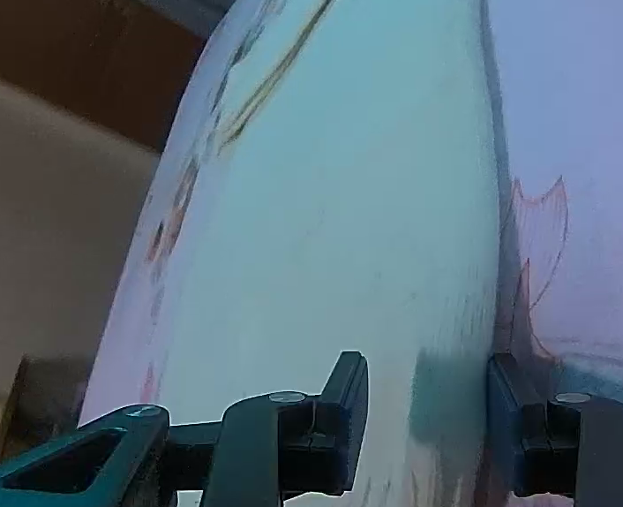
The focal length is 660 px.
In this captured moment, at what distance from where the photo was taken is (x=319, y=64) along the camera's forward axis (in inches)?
17.42

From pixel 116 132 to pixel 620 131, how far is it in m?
3.089

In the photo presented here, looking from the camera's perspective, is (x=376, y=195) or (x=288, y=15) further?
(x=288, y=15)

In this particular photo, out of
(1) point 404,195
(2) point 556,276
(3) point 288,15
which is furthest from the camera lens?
(3) point 288,15

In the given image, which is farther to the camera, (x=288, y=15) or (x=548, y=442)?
(x=288, y=15)

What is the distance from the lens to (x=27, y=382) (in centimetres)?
226.4

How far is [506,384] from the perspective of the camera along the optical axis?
114mm

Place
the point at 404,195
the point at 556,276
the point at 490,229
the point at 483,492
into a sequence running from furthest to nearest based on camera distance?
the point at 404,195 → the point at 490,229 → the point at 556,276 → the point at 483,492

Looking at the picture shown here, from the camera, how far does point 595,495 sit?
6.7 centimetres

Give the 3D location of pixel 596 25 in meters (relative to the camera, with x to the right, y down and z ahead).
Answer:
(0.083, -0.068, 0.173)

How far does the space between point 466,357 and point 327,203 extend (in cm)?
17.4

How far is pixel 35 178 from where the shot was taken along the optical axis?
2.819m

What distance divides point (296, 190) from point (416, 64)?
0.122m

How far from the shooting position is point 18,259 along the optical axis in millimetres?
2629

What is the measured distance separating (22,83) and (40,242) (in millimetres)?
762

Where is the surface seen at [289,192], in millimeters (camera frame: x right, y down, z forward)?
(-13, -36, 394)

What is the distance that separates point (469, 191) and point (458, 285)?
0.036 metres

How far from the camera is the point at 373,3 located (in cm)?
38.2

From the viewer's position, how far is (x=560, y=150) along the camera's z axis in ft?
0.559

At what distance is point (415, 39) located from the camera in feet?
0.966

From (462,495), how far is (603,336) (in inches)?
1.87

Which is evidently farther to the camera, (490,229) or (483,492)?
(490,229)

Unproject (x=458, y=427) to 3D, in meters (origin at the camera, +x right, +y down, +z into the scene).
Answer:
(0.033, 0.041, 0.147)
